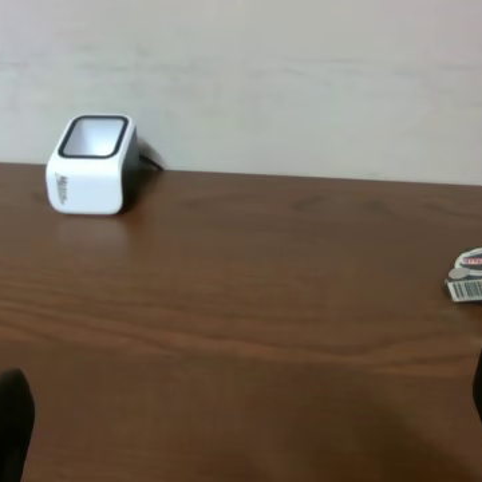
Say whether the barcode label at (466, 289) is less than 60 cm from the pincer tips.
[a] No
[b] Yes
[b] Yes
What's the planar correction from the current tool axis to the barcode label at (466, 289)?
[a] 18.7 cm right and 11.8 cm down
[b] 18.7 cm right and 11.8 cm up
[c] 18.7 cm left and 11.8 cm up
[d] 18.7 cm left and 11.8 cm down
[a] 18.7 cm right and 11.8 cm down
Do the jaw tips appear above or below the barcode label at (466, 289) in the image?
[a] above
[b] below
[b] below
